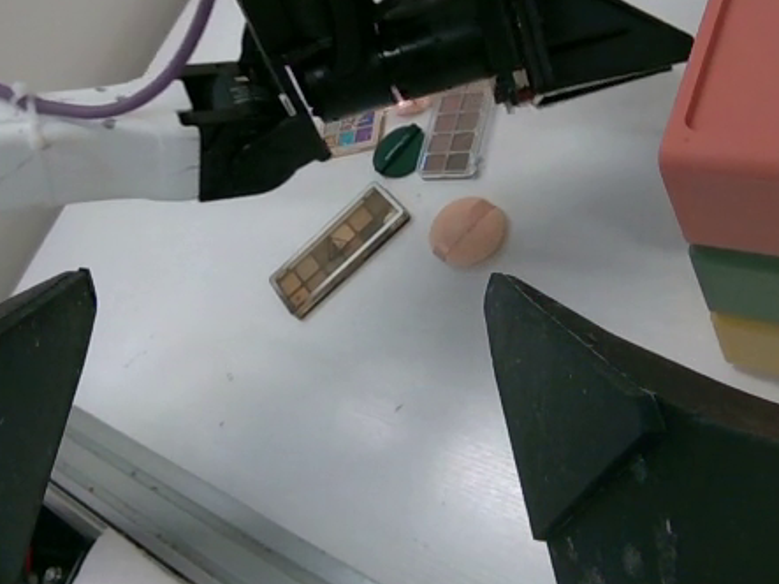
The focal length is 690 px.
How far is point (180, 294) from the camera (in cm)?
68.0
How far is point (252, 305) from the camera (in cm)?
62.1
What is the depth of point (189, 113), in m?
0.381
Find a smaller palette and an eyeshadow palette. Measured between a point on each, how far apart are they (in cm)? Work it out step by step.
Smaller palette: pixel (354, 134), depth ≈ 65.6 cm
Eyeshadow palette: pixel (373, 219), depth ≈ 58.9 cm
Gap in the image plane ≈ 7.9 cm
Depth gap = 65.6 − 58.9 = 6.7 cm
Straight-line distance = √(gap in the image plane² + depth gap²) = √(7.9² + 6.7²) = 10.4 cm
